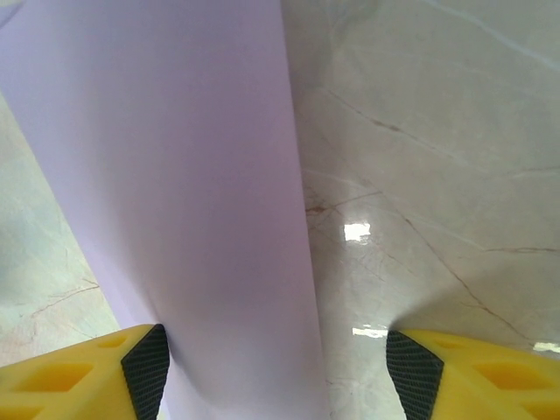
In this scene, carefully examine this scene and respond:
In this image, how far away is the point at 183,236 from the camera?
0.288 feet

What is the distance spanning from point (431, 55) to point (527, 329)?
58 mm

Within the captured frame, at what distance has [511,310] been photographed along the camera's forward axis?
0.07m

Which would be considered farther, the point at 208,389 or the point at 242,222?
the point at 208,389

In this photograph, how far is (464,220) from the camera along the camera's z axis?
0.06 meters

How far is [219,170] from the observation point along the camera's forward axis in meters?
0.07

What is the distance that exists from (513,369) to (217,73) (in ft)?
0.27

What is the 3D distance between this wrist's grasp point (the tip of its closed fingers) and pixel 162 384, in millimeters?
35

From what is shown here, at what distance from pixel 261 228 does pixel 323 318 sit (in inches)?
1.20

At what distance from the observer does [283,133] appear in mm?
66

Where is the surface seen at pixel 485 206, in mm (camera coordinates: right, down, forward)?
(37, -1, 60)

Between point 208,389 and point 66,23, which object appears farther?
point 208,389

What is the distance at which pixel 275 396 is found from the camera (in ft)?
0.35

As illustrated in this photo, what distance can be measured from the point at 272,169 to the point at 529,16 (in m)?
0.05

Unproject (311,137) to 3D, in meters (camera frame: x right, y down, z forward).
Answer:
(0.007, -0.014, 0.066)

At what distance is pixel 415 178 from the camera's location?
62 millimetres

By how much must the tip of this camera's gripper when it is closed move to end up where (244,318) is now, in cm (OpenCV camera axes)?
(-1.0, -0.6, 0.1)

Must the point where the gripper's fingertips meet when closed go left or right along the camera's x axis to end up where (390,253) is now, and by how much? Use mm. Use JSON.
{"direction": "right", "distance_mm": 23}

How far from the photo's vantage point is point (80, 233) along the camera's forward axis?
0.11 meters

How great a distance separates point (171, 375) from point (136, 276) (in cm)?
3.8

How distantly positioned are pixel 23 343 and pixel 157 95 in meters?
0.17

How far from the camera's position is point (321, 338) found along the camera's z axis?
0.09 metres

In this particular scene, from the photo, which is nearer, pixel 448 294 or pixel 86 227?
pixel 448 294

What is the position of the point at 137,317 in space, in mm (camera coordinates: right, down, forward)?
(-46, 36, 115)

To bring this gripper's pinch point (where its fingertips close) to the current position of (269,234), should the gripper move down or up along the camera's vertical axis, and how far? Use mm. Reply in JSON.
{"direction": "up", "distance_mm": 30}
